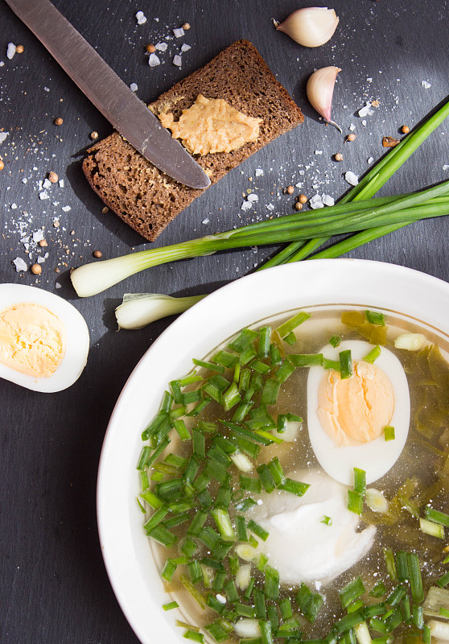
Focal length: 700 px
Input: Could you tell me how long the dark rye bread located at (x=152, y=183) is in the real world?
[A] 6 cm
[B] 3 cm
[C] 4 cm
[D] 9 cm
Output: D
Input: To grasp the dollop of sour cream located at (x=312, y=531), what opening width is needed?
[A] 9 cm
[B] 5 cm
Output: B
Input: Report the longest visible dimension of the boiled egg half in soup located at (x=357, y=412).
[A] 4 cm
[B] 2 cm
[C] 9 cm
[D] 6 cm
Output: D
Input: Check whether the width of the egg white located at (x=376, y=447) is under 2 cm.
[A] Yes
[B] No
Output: B
